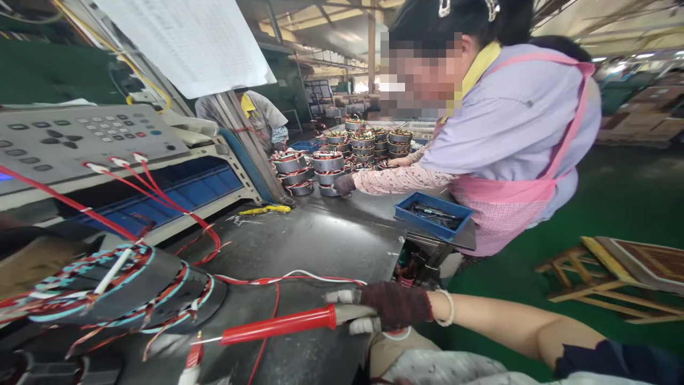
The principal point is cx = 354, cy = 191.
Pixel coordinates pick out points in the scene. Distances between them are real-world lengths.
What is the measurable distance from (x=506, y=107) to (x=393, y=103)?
0.41 meters

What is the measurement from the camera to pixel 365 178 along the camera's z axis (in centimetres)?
50.1

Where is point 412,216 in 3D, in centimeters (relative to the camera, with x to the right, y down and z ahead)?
(17.8, 10.4, 51.5)

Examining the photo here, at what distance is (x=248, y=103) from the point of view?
97.9cm

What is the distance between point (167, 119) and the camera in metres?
0.40

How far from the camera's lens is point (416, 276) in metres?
0.78

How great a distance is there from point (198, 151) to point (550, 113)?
79.2 cm

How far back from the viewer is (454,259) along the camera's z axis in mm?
654

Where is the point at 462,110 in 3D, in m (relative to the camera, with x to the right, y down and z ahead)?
(0.207, -0.205, 0.321)

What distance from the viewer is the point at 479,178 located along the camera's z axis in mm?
475

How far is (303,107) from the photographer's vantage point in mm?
4046

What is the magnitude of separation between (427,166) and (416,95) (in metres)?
0.25

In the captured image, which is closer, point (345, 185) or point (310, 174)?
point (345, 185)

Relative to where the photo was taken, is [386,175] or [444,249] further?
[444,249]

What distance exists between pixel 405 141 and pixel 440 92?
39.1cm

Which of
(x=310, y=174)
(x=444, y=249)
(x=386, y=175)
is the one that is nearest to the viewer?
(x=386, y=175)

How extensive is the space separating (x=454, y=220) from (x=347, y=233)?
0.34 m

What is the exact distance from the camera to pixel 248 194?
64.5cm

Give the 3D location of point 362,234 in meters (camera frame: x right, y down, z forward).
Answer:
(0.021, 0.177, 0.512)

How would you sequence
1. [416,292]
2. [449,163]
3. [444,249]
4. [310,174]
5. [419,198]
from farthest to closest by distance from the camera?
[310,174], [419,198], [444,249], [449,163], [416,292]

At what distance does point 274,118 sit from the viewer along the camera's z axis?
42.45 inches

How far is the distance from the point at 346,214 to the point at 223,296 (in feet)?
1.32

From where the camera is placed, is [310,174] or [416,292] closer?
[416,292]
